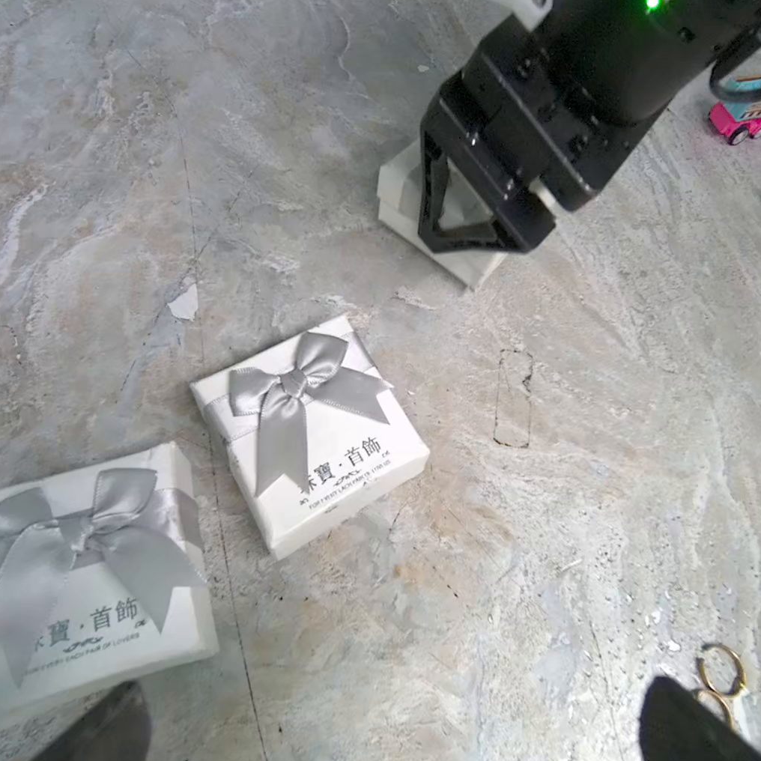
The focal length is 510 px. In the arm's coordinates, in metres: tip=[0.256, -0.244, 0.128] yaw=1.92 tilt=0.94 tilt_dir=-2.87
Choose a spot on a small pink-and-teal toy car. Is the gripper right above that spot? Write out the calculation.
Small pink-and-teal toy car: at (747, 115)
Where the gripper would land: (364, 684)
Gap right in the picture ≈ 0.265 m
Gap up in the picture ≈ 0.341 m
Picture right, in the arm's axes = (cos(yaw), sin(yaw)) = (cos(1.92), sin(1.92)) = (-0.342, 0.940)
Picture up, in the arm's axes = (-sin(yaw), cos(yaw)) = (-0.940, -0.342)
Move = gap right × picture right + gap up × picture up = 0.265 × (-0.342, 0.940) + 0.341 × (-0.940, -0.342) = (-0.411, 0.132) m
New position = tip + move = (0.256, -0.244) + (-0.411, 0.132) = (-0.155, -0.112) m
Length of the move = √((-0.411)² + 0.132²) = 0.432 m
Lined up (within 0.02 m)? 0.432 ≥ 0.02, so no
